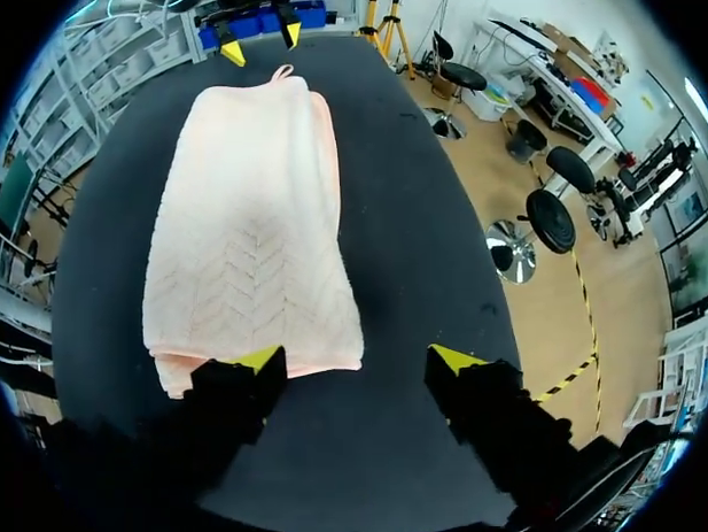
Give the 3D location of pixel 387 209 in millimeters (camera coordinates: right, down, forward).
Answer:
(33, -57, 238)

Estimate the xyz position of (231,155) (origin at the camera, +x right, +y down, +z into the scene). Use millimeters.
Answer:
(-135, -121, 221)

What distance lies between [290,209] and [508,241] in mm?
1187

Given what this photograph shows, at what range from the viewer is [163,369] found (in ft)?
0.44

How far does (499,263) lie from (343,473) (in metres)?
1.15

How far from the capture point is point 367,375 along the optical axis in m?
0.18

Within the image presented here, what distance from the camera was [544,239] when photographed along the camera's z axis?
0.72 meters

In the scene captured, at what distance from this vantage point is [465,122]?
1395 mm

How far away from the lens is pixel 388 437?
0.537ft

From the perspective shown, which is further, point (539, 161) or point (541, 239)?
point (539, 161)

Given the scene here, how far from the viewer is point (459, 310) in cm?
20.5

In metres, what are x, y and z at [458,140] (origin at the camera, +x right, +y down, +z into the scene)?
(0.671, -0.812, 1.311)

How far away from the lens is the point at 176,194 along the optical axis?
0.20 metres

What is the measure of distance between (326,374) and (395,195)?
0.18 metres

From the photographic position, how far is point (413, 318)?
20.1 cm

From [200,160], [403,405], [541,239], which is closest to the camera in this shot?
[403,405]

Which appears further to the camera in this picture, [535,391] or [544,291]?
[544,291]

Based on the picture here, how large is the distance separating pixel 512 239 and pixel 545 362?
673 millimetres

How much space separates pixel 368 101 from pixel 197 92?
350 millimetres

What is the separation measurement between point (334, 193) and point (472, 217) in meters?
0.15

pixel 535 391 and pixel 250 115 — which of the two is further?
pixel 535 391

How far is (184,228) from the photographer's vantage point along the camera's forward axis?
0.614ft

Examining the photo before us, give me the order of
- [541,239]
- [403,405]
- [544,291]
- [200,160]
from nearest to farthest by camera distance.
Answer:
[403,405], [200,160], [541,239], [544,291]
